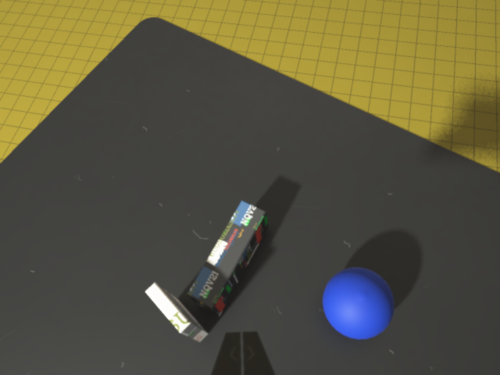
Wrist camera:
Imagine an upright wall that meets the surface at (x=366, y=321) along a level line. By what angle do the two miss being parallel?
approx. 50 deg

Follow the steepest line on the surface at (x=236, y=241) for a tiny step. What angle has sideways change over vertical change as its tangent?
approx. 90 deg

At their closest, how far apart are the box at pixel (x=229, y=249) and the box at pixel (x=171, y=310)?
approx. 0.007 m

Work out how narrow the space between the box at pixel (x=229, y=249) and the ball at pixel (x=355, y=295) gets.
approx. 0.054 m

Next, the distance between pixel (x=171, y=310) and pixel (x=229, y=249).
approx. 0.054 m

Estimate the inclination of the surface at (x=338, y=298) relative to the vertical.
approx. 50 deg

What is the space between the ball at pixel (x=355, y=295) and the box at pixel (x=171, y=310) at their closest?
approx. 0.074 m

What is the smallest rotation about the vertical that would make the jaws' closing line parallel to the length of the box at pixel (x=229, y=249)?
approx. 59 deg

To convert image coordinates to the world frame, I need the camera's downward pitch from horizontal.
approx. 64 deg

